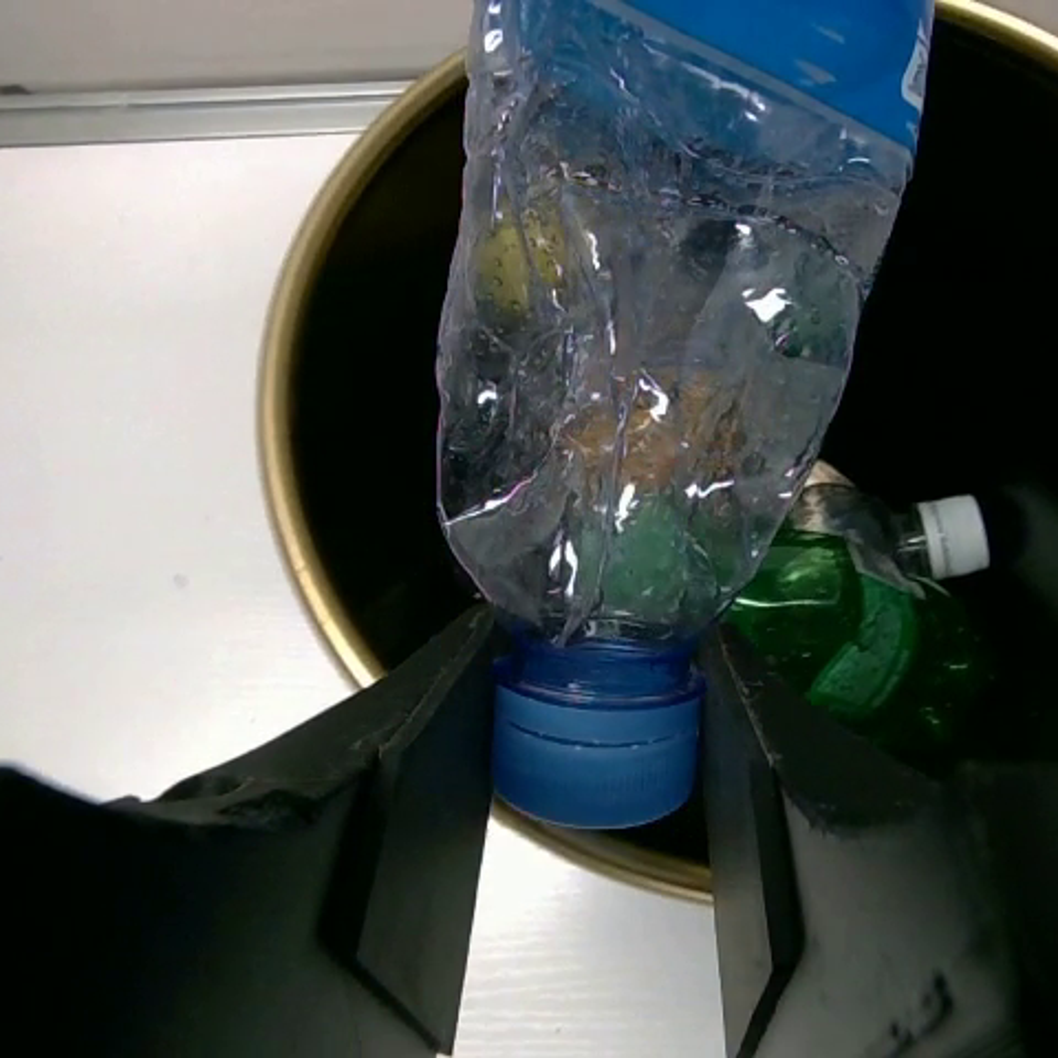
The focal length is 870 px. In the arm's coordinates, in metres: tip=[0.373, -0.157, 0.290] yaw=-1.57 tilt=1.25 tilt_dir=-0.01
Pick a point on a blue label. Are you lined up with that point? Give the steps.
Blue label: pixel (823, 49)
Spot straight below the gripper: (599, 633)
Offset right in the picture ~ 0.031 m
Offset up in the picture ~ 0.072 m
Picture right, in the arm's axes = (cos(yaw), sin(yaw)) = (cos(-1.57), sin(-1.57)) = (0.001, -1.000)
Picture up, in the arm's axes = (-sin(yaw), cos(yaw)) = (1.000, 0.001)
Move = offset right * picture right + offset up * picture up = 0.031 * (0.001, -1.000) + 0.072 * (1.000, 0.001) = (0.072, -0.031) m
New position = tip + move = (0.373, -0.157) + (0.072, -0.031) = (0.445, -0.188) m
Length of the move = sqrt(0.072**2 + (-0.031)**2) = 0.078 m
Lined up (within 0.02 m)? 0.078 >= 0.02, so no
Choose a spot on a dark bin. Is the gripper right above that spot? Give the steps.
Dark bin: pixel (316, 563)
Spot straight below the gripper: (599, 633)
Offset right in the picture ~ -0.055 m
Offset up in the picture ~ 0.016 m
Picture right, in the arm's axes = (cos(yaw), sin(yaw)) = (cos(-1.57), sin(-1.57)) = (0.001, -1.000)
Picture up, in the arm's axes = (-sin(yaw), cos(yaw)) = (1.000, 0.001)
Move = offset right * picture right + offset up * picture up = -0.055 * (0.001, -1.000) + 0.016 * (1.000, 0.001) = (0.016, 0.055) m
New position = tip + move = (0.373, -0.157) + (0.016, 0.055) = (0.389, -0.102) m
Length of the move = sqrt(0.016**2 + 0.055**2) = 0.057 m
Lined up (within 0.02 m)? 0.057 >= 0.02, so no
